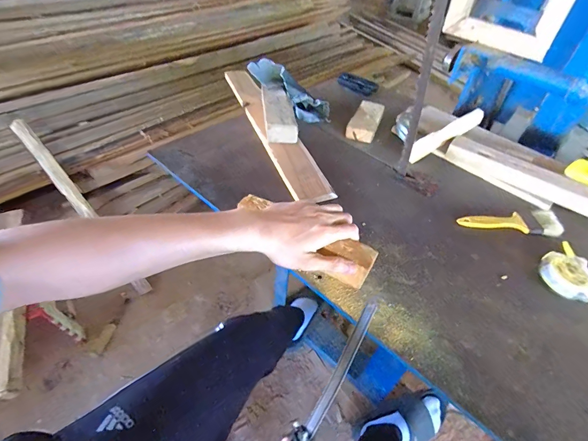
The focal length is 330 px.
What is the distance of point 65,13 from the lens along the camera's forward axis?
50.87 inches

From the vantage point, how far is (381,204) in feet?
1.850

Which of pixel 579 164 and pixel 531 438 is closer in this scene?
pixel 531 438

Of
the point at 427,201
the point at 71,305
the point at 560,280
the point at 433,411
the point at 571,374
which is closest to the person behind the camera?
the point at 571,374

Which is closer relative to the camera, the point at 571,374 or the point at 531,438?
the point at 531,438

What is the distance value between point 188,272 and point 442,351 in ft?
3.510

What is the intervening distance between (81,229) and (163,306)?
99.0 cm

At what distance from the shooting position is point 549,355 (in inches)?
15.44

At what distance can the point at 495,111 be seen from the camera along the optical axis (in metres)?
0.950

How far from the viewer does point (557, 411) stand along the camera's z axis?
1.141 ft

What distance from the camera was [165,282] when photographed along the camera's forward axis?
1279 mm

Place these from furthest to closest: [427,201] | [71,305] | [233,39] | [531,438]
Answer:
1. [233,39]
2. [71,305]
3. [427,201]
4. [531,438]

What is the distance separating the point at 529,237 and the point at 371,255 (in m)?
0.306

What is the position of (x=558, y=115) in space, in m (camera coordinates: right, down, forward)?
(0.683, -0.271, 0.813)

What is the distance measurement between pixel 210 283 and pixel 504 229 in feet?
3.353

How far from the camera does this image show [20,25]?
1210mm

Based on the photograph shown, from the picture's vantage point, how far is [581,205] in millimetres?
553

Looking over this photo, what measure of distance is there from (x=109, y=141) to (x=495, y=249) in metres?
1.384

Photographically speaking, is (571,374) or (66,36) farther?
(66,36)

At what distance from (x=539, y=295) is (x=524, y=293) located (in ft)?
0.069

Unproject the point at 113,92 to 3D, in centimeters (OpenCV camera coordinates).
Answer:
(-73.8, -52.3, 139.2)

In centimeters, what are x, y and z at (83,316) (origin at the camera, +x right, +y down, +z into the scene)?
(-71.5, 32.8, 116.2)

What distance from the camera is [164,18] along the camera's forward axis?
147.6cm
